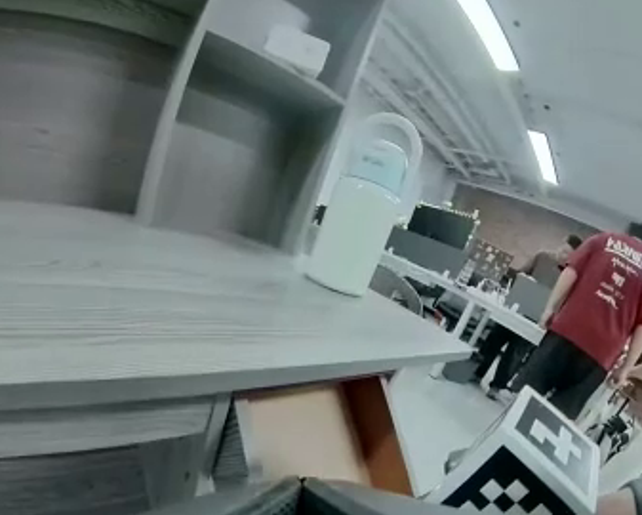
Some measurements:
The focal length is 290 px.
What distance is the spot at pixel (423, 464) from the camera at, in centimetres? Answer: Roughly 105.7 cm.
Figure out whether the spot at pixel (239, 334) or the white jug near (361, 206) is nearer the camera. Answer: The spot at pixel (239, 334).
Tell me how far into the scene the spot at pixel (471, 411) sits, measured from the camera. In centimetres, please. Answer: Roughly 174.8 cm.
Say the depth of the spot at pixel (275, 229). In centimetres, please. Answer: Roughly 55.5 cm.
